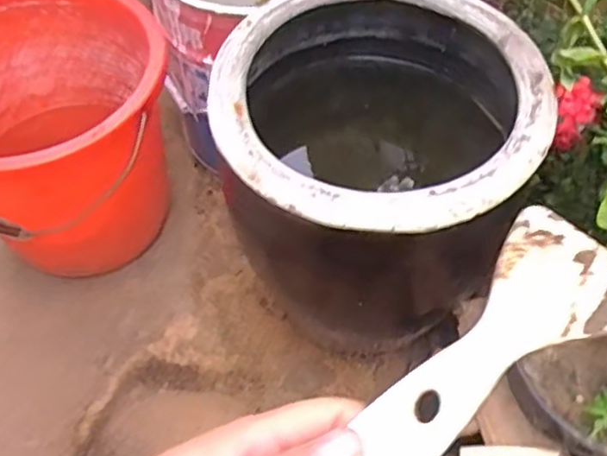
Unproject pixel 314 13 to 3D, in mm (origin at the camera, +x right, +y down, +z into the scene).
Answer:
(13, -232, 726)

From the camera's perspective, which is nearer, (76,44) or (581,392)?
(581,392)

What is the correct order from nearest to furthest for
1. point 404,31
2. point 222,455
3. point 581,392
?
point 222,455, point 581,392, point 404,31

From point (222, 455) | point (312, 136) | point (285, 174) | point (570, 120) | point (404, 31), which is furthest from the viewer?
point (312, 136)

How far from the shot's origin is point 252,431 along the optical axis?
8.02 inches

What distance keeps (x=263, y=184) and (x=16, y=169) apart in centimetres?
30.0

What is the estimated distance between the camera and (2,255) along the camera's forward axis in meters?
0.96

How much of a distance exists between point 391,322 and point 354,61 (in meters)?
0.34

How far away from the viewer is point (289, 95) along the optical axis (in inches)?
31.91

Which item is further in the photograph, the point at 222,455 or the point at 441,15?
the point at 441,15

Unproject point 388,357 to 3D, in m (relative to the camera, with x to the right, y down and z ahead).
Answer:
(0.116, 0.175, 0.861)

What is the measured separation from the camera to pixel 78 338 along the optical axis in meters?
0.90

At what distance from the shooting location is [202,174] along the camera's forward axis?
1051mm

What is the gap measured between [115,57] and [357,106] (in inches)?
14.32

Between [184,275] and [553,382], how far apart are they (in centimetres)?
54.1

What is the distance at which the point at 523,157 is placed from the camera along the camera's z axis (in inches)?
22.20

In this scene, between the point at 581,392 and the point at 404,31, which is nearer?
the point at 581,392

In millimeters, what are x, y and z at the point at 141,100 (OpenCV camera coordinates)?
(-179, -140, 743)

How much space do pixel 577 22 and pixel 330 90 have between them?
1.047 feet

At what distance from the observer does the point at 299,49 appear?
764 mm

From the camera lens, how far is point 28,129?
972 millimetres

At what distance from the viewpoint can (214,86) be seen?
63.8 centimetres

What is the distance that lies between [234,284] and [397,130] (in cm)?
32.0
